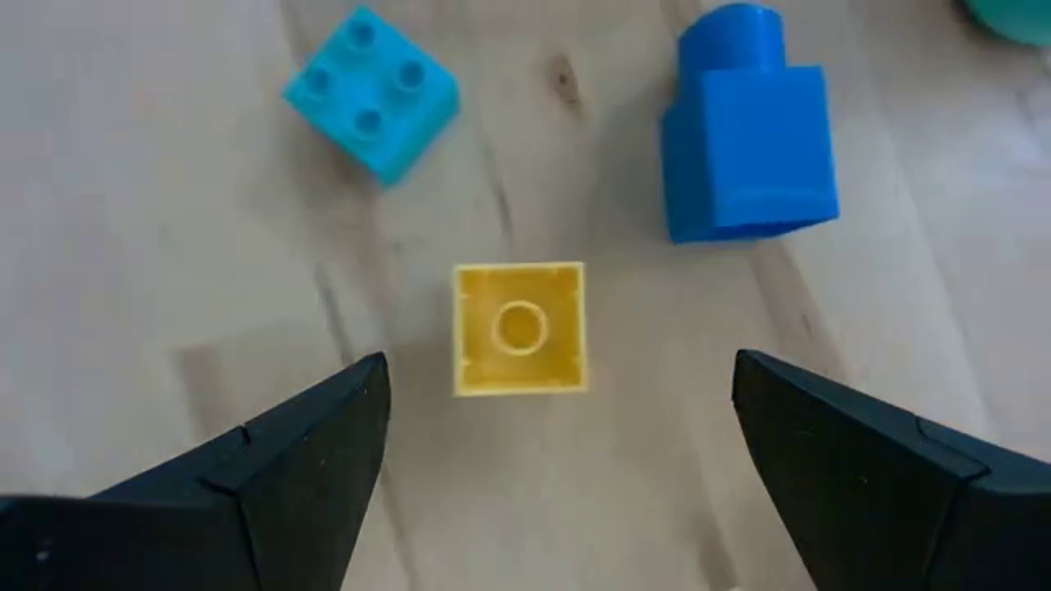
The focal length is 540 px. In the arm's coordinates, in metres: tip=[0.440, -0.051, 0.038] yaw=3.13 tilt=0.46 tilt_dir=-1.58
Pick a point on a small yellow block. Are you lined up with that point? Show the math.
Small yellow block: at (521, 330)
Going straight down, the gripper lands at: (566, 375)
Offset right in the image ~ -0.011 m
Offset up in the image ~ 0.011 m
Image right, in the arm's axes = (cos(yaw), sin(yaw)) = (cos(3.13), sin(3.13)) = (-1.000, 0.012)
Image up, in the arm's axes = (-sin(yaw), cos(yaw)) = (-0.012, -1.000)
Move = offset right * image right + offset up * image up = -0.011 * (-1.000, 0.012) + 0.011 * (-0.012, -1.000) = (0.011, -0.011) m
Target = tip + move = (0.440, -0.051) + (0.011, -0.011) = (0.451, -0.062) m
Distance to move = sqrt(0.011**2 + (-0.011)**2) = 0.016 m
Lined up (within 0.02 m)? 0.016 < 0.02, so yes
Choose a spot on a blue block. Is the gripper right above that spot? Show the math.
Blue block: at (751, 138)
Going straight down, the gripper lands at: (566, 375)
Offset right in the image ~ 0.043 m
Offset up in the image ~ 0.057 m
Image right, in the arm's axes = (cos(yaw), sin(yaw)) = (cos(3.13), sin(3.13)) = (-1.000, 0.012)
Image up, in the arm's axes = (-sin(yaw), cos(yaw)) = (-0.012, -1.000)
Move = offset right * image right + offset up * image up = 0.043 * (-1.000, 0.012) + 0.057 * (-0.012, -1.000) = (-0.044, -0.056) m
Target = tip + move = (0.440, -0.051) + (-0.044, -0.056) = (0.396, -0.107) m
Distance to move = sqrt((-0.044)**2 + (-0.056)**2) = 0.071 m
Lined up (within 0.02 m)? 0.071 >= 0.02, so no
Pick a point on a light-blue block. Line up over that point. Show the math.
Light-blue block: at (373, 89)
Going straight down, the gripper lands at: (566, 375)
Offset right in the image ~ -0.050 m
Offset up in the image ~ 0.072 m
Image right, in the arm's axes = (cos(yaw), sin(yaw)) = (cos(3.13), sin(3.13)) = (-1.000, 0.012)
Image up, in the arm's axes = (-sin(yaw), cos(yaw)) = (-0.012, -1.000)
Move = offset right * image right + offset up * image up = -0.050 * (-1.000, 0.012) + 0.072 * (-0.012, -1.000) = (0.049, -0.073) m
Target = tip + move = (0.440, -0.051) + (0.049, -0.073) = (0.489, -0.124) m
Distance to move = sqrt(0.049**2 + (-0.073)**2) = 0.088 m
Lined up before the move (within 0.02 m)? 0.088 >= 0.02, so no
